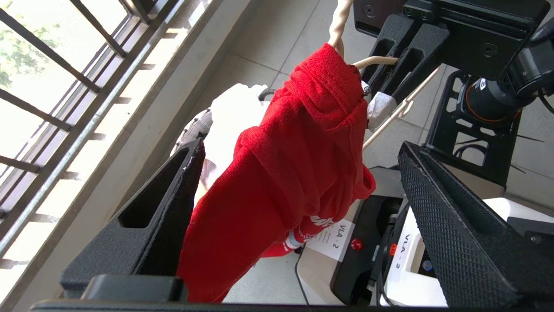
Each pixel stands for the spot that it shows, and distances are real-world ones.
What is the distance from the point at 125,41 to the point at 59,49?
188 millimetres

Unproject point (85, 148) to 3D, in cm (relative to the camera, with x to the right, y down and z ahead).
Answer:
(-54.6, -3.4, 79.1)

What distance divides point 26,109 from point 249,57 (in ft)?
2.542

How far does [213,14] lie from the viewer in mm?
960

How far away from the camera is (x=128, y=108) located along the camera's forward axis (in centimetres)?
82.1

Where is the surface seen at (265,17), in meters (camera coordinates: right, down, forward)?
(-0.050, -0.626, 1.223)

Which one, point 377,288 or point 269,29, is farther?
point 269,29

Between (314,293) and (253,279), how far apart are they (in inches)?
12.11

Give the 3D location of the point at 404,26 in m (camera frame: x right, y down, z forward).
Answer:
(0.090, -0.095, 0.197)

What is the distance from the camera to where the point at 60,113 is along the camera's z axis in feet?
2.477

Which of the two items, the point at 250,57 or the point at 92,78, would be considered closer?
the point at 92,78

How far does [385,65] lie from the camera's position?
7.52 inches

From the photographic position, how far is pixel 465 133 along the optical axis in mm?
554

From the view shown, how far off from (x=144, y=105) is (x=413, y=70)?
82.5 centimetres

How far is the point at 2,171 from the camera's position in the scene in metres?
0.698

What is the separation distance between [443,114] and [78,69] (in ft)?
2.958

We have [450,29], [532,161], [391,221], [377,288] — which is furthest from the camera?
[532,161]

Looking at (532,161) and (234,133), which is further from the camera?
(532,161)

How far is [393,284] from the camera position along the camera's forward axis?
1.501 ft

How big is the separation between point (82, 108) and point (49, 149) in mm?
133

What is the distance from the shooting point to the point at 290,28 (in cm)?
119.6

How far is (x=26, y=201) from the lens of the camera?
2.351 feet

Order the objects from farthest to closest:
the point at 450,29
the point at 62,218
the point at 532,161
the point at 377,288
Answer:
the point at 532,161
the point at 62,218
the point at 377,288
the point at 450,29
